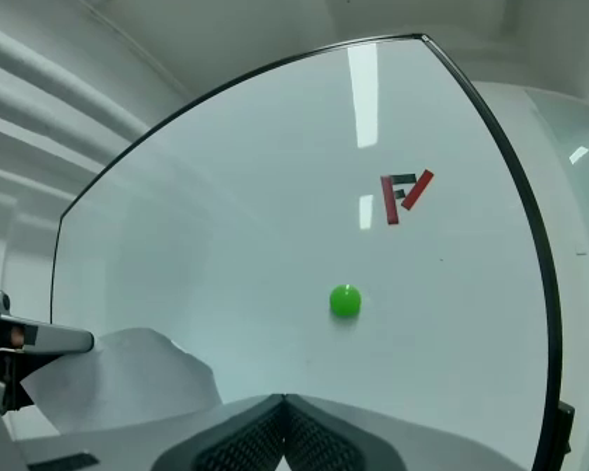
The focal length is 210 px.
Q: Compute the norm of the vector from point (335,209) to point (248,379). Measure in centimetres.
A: Approximately 20.9 centimetres.
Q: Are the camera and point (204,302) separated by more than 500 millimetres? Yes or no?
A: No.
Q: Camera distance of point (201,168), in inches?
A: Approximately 12.5 inches.
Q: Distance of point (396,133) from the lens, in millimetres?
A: Approximately 239 millimetres.
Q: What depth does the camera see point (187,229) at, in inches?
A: Approximately 11.3 inches.
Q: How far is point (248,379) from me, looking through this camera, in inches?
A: Approximately 7.5 inches.
